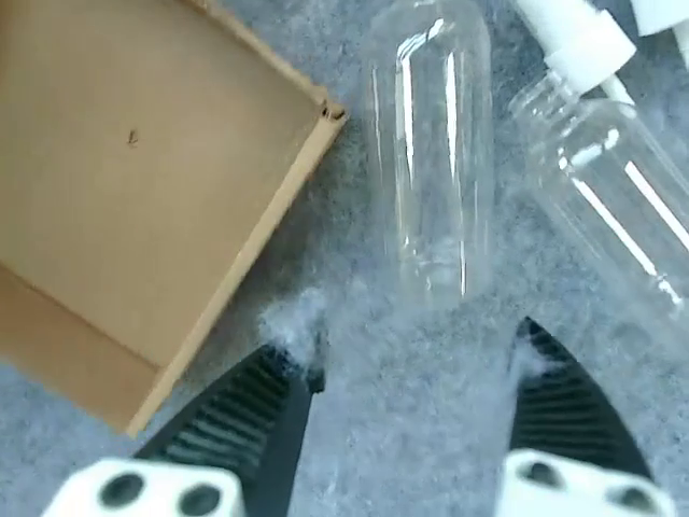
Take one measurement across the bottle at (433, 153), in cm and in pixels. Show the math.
Real span: about 4.6 cm
Endpoints: (369, 156), (492, 152)
Span in the image = sqrt((492 - 369)^2 + (156 - 152)^2) = 123 px
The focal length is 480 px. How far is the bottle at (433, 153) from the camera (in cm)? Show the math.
Depth = focal length * real span / span in the image = 480 * 4.6 / 123 = 18.0 cm
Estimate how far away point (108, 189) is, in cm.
20.4
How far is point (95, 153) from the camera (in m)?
0.20
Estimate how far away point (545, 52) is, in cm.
16.4
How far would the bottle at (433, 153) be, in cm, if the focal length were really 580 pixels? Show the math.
Depth = focal length * real span / span in the image = 580 * 4.6 / 123 = 21.7 cm
